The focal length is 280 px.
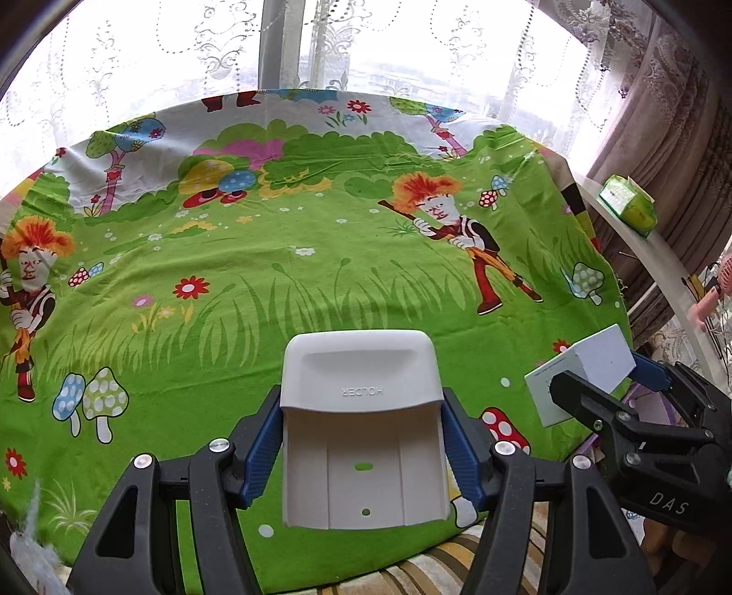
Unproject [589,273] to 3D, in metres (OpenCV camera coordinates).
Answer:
(0.330, -0.062, 0.306)

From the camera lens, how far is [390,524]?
0.091 meters

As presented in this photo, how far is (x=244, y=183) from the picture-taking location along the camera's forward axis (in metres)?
0.356

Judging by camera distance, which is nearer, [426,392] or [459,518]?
[426,392]

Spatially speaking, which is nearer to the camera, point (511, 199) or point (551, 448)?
point (551, 448)

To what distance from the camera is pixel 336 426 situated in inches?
3.98

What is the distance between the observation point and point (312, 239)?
308 millimetres

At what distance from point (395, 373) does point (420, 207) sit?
336 millimetres

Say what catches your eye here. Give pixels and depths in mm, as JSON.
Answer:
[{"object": "white holder", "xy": [362, 412], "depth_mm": 97}]

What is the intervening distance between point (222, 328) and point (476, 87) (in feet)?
2.220

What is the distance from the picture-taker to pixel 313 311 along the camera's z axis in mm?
246

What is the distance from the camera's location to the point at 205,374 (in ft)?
0.645

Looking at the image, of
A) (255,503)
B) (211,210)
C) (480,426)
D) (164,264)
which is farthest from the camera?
(211,210)

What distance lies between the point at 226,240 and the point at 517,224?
0.377 metres

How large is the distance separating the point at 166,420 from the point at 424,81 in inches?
26.85

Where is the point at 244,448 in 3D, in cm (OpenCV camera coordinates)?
(-3.5, 4.0, 7.3)

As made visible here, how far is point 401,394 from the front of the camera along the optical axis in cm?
9.9

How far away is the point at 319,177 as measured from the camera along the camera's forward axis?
1.247 feet
